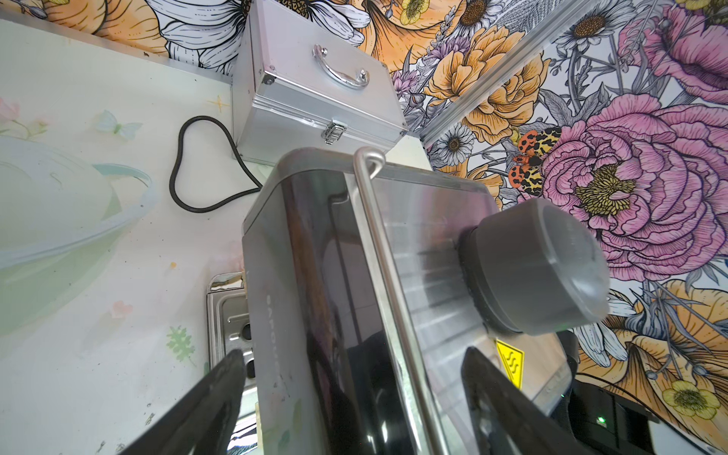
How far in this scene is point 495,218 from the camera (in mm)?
164

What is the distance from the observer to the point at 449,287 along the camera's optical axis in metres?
0.153

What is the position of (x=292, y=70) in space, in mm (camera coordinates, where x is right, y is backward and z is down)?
(-83, -337, -186)

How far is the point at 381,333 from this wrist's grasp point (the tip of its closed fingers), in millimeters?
15

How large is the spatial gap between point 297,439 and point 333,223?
0.283 feet

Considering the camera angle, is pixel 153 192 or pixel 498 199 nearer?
pixel 153 192

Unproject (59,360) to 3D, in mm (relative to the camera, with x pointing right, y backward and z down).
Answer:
(-265, -227, 117)

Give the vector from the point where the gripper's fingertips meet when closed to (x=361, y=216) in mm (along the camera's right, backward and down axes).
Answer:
(2, -33, -52)

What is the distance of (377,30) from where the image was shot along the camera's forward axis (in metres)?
0.510

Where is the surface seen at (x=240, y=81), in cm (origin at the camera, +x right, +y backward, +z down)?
(-18.5, -40.7, -20.8)

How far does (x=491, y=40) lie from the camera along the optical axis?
614mm

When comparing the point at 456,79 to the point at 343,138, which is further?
the point at 456,79

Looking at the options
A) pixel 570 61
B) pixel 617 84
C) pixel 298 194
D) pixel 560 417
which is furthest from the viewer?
pixel 570 61

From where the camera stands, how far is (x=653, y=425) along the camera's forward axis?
264 mm

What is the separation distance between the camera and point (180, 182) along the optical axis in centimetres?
34.7

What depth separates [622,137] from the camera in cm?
51.8

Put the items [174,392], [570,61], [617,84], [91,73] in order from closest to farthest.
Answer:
[174,392] → [91,73] → [617,84] → [570,61]

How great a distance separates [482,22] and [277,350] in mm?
718

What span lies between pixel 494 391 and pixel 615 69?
0.750 m

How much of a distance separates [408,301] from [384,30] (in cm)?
55.6

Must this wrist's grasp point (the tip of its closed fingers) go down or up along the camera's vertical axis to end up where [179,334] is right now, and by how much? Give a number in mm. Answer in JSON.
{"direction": "down", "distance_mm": 67}

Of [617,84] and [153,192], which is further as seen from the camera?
[617,84]

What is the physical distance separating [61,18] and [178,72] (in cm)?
13.2

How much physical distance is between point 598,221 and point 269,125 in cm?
68.1

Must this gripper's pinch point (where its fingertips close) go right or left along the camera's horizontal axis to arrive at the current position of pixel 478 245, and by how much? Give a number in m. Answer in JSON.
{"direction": "right", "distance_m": 0.077}

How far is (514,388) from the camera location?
0.075m

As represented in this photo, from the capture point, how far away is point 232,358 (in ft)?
0.278
